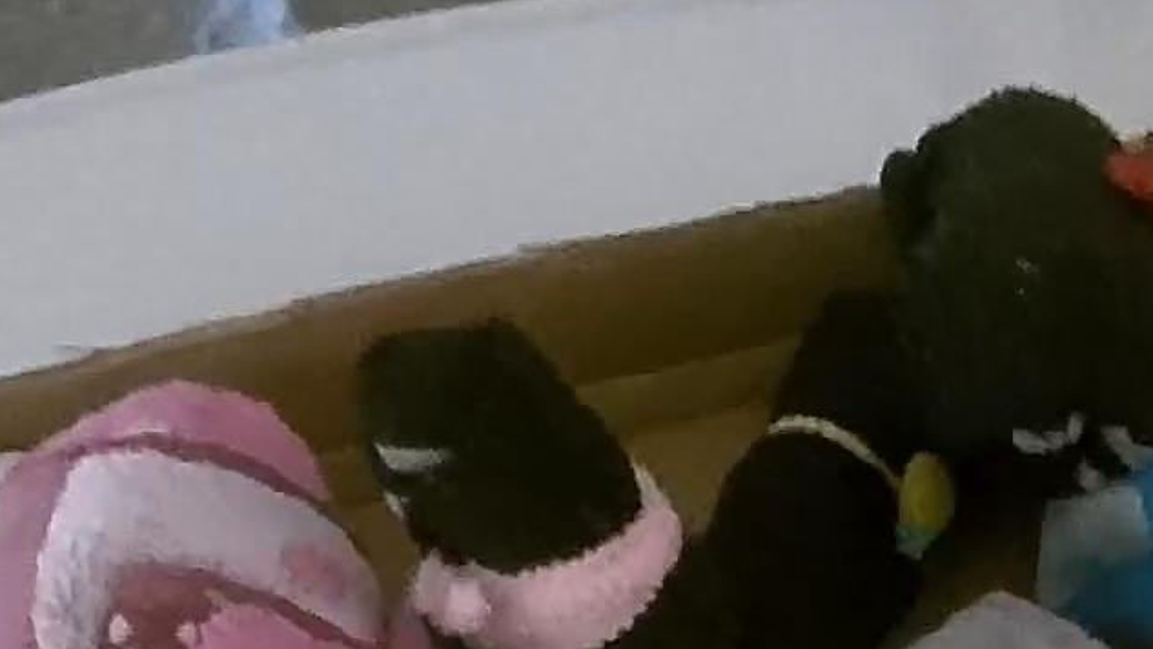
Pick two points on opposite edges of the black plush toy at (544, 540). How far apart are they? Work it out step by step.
Actual size ≈ 3.5 cm
Endpoints: (429, 622), (641, 471)
Apparent size = √((641 − 429)² + (622 − 471)²) = 260 px
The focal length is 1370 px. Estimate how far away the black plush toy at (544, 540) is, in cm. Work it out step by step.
Depth = focal length × actual size ÷ apparent size = 1370 × 3.5 ÷ 260 = 18.4 cm
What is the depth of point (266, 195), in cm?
34.0
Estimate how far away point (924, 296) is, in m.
0.21
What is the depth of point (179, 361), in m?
0.23
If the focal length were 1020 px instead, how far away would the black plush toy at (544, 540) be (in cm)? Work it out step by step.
Depth = focal length × actual size ÷ apparent size = 1020 × 3.5 ÷ 260 = 13.7 cm
